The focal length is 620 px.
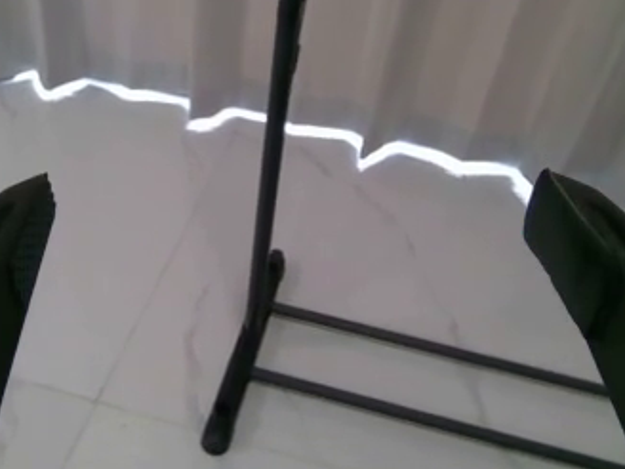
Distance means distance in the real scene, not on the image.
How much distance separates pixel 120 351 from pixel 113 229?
0.958 feet

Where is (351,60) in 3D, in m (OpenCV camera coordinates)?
(0.087, -0.399, 1.421)

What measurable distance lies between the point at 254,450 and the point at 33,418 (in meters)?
0.32

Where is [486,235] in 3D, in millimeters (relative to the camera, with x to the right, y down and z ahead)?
(358, 1, 1338)

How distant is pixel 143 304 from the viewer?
104.6cm

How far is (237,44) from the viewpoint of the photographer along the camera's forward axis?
143.5cm

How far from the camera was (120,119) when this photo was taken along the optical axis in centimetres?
145.0

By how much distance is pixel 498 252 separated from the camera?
51.21 inches

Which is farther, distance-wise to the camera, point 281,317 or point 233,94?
point 233,94

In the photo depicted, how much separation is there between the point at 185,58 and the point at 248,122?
0.22 m

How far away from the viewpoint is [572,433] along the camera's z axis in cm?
99.4

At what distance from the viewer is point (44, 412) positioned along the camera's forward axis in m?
0.87

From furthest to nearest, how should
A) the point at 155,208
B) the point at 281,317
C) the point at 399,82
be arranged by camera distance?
the point at 399,82 > the point at 155,208 > the point at 281,317

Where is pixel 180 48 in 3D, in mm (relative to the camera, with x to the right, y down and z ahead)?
(-321, -450, 1458)

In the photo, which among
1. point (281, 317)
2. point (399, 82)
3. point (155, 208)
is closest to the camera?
point (281, 317)

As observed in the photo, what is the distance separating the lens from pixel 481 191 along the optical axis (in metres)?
1.45

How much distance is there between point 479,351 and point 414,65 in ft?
2.13

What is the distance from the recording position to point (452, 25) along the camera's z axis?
1342mm

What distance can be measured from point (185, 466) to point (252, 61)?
3.176 feet

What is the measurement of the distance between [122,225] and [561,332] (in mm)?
828

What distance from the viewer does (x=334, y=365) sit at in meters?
1.02

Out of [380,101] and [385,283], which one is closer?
[385,283]
